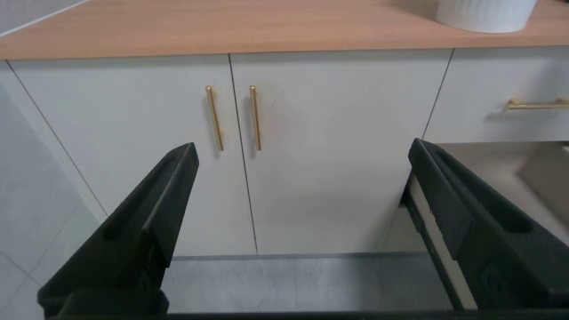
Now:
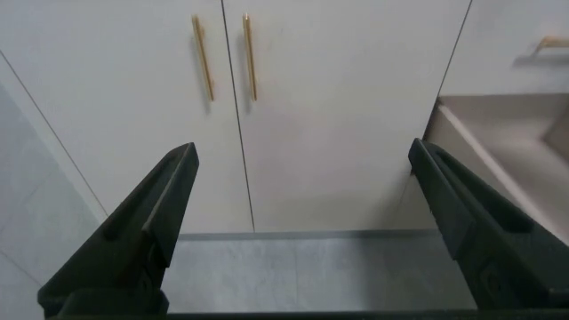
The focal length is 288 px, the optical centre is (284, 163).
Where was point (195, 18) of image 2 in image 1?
[209, 88]
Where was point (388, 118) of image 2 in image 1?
[378, 161]
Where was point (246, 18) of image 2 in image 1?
[253, 87]
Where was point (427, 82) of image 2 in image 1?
[411, 132]
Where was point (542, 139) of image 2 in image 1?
[517, 174]
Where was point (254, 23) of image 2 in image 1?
[260, 90]
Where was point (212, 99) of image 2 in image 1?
[221, 148]
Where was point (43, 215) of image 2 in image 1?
[70, 246]
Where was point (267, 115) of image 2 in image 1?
[269, 159]
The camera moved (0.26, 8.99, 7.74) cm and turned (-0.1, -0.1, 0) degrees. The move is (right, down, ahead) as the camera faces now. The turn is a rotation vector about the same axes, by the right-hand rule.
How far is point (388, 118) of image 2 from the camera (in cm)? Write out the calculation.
In image 1: (378, 161)
Lens distortion: small
With the camera's turn undone = (378, 161) rotated by (0.1, 0.1, 0) degrees = (379, 160)
Parallax in y = 160 - 118 = 42 px
Pixels from centre = 160 - 163 = -3 px
Depth = (focal length × move down - pixels from centre × move ahead) / parallax = (288 × 8.99 - (-3) × 7.74) / 42 = (2589.12 - (-23.22)) / 42 = 2612.34 / 42 = 62.2 cm
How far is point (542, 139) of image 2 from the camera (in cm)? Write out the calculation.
In image 1: (517, 174)
Lens distortion: too large to triangulate
Estimated depth ≈ 69.3 cm
